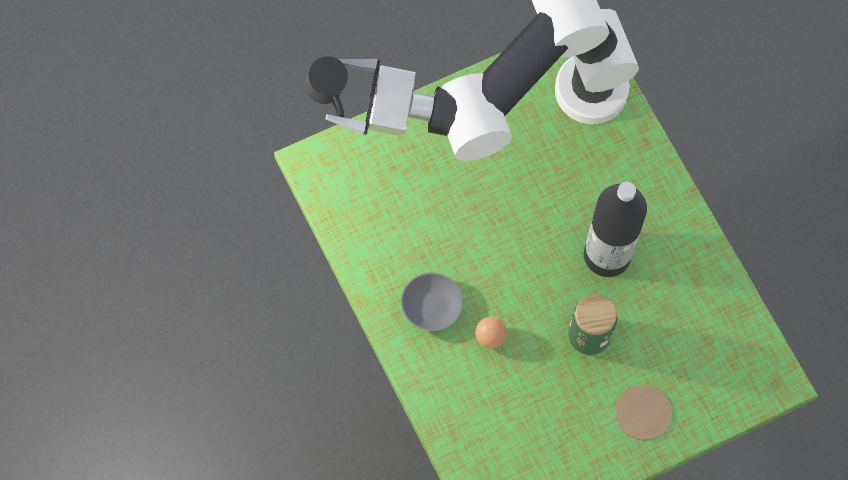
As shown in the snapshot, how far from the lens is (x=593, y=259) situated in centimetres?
413.3

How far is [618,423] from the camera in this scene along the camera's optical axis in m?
4.08

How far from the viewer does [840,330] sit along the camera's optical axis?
5.15m

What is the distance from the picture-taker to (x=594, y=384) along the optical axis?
4.10m

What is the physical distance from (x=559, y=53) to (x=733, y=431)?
0.75 metres

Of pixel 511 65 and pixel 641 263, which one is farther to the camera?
pixel 641 263

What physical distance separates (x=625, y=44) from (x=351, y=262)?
2.076 feet

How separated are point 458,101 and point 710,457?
146.5 cm

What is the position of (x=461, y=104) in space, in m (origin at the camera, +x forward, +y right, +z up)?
(3.889, 0.064, 0.230)

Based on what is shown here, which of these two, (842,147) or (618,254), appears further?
(842,147)

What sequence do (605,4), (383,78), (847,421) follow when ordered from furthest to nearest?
(605,4), (847,421), (383,78)

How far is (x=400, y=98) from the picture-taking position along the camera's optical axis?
3891 mm

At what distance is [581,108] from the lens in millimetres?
4261

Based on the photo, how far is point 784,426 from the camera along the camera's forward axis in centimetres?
506.9

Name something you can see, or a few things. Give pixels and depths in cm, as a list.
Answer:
- ball (491, 332): 407.5 cm
- bowl (431, 301): 414.7 cm

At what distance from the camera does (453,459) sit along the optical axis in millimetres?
4045

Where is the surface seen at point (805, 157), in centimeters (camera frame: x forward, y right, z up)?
(530.5, 88.3, 19.1)

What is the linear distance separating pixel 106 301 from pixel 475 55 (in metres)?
1.04
